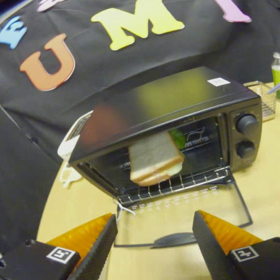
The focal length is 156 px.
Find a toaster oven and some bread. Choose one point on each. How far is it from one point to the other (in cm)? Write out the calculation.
Toaster oven: pixel (175, 127), depth ≈ 20.1 cm
Bread: pixel (154, 158), depth ≈ 28.0 cm
Difference across the image ≈ 5.5 cm
Depth difference = 28.0 − 20.1 = 7.9 cm
Straight-line distance = √(difference across the image² + depth difference²) = √(5.5² + 7.9²) = 9.6 cm
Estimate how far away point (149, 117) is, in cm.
22.2
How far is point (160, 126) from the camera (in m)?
0.200
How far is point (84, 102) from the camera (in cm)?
66.5
